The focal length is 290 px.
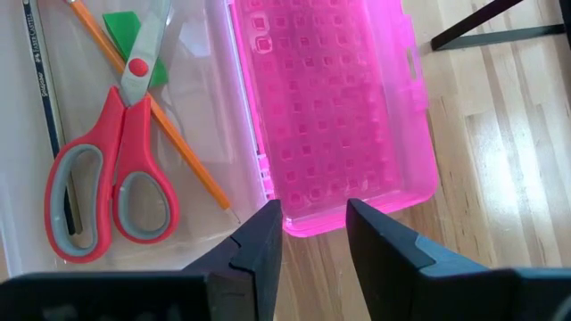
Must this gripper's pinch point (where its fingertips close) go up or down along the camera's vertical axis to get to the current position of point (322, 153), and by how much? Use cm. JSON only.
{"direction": "up", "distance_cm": 2.5}

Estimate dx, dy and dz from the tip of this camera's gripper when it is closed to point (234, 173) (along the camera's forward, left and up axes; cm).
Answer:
(10.1, 5.1, 1.0)

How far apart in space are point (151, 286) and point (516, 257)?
0.364m

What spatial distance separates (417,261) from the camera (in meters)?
0.061

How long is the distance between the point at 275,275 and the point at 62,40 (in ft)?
0.670

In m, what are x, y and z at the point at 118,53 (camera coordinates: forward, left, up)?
(0.187, 0.112, 0.070)

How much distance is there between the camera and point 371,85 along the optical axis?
249 mm

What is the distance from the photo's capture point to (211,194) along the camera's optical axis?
20.3 centimetres

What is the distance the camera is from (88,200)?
0.181 metres

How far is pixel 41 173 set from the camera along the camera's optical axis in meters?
0.175

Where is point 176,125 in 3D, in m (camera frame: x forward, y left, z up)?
(0.200, 0.079, 0.025)

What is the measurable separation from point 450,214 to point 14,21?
1.172 feet

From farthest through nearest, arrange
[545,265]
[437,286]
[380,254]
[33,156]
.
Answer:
[545,265] > [33,156] > [380,254] > [437,286]

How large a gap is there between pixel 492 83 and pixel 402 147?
139mm

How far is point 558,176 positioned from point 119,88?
43.0 centimetres

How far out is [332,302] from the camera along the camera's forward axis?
22.7 cm

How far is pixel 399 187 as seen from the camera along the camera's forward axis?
0.818ft

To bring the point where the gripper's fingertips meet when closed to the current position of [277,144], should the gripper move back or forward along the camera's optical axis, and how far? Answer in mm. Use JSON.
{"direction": "forward", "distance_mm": 111}

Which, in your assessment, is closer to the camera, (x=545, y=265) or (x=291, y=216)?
(x=291, y=216)

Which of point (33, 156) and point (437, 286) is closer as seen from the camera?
point (437, 286)

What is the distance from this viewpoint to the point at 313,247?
225 mm

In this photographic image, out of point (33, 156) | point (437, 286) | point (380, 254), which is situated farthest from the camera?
point (33, 156)

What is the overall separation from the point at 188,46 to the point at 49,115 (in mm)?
98

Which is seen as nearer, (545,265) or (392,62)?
(392,62)

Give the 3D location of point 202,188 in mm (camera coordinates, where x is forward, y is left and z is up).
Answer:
(203, 62, -19)

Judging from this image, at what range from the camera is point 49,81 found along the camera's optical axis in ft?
0.588

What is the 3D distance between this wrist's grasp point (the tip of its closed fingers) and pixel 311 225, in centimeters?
11.3
